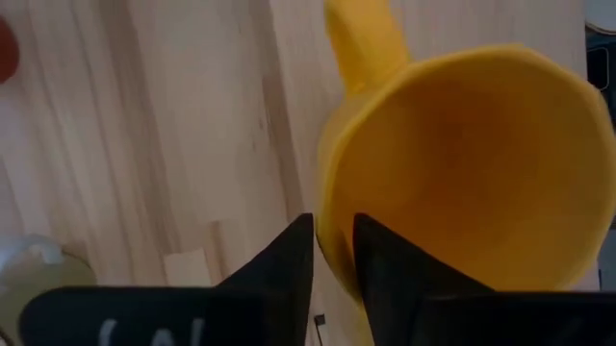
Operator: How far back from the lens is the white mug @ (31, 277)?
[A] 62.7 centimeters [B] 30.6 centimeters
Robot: B
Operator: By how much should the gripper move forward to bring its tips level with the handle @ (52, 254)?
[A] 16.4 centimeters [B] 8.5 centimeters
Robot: A
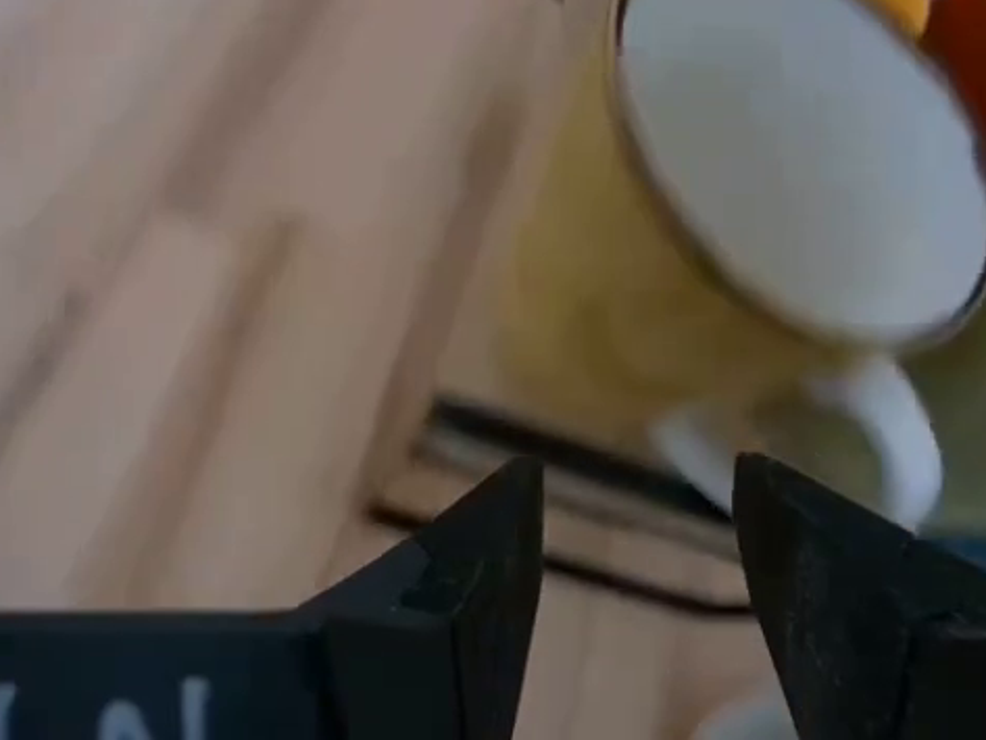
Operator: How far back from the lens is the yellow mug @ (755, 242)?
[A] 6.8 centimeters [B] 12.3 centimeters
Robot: B
